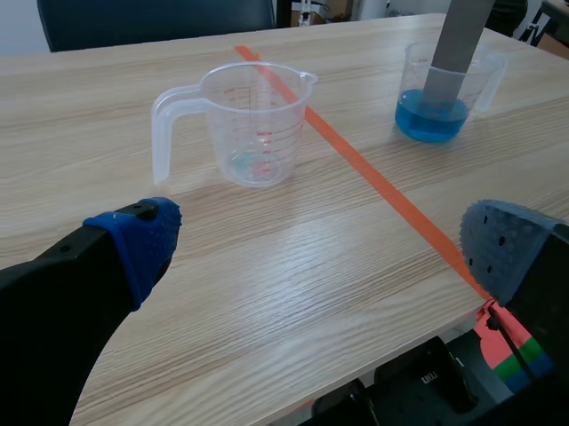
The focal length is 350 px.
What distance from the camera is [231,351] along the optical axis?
0.218 meters

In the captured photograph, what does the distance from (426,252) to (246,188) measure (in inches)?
6.58

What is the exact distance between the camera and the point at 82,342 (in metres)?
0.074

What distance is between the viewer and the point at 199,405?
195 mm

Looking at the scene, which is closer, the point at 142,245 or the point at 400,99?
the point at 142,245

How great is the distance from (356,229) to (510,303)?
0.210 meters

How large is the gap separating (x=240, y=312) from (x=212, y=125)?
15.0cm

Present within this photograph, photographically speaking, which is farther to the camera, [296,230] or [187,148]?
[187,148]

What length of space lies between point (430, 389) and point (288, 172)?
1.030ft

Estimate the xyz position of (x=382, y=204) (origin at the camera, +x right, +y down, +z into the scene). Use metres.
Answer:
(0.088, -0.014, 0.324)

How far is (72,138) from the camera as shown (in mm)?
370

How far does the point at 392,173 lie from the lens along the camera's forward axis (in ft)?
1.176

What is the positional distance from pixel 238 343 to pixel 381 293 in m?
0.108

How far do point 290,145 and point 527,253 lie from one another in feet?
0.780

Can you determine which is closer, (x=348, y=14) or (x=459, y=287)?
(x=459, y=287)

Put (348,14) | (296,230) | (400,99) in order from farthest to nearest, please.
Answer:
(348,14) → (400,99) → (296,230)

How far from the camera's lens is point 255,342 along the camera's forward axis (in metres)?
0.223

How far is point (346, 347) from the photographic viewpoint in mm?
224

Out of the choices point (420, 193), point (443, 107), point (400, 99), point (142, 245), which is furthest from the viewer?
point (400, 99)

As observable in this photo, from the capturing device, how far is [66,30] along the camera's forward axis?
616mm

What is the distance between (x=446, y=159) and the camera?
383 mm

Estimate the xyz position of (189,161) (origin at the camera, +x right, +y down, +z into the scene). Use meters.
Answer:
(-0.099, -0.058, 0.352)

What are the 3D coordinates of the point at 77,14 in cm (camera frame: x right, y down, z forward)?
(-37.5, -36.7, 61.9)
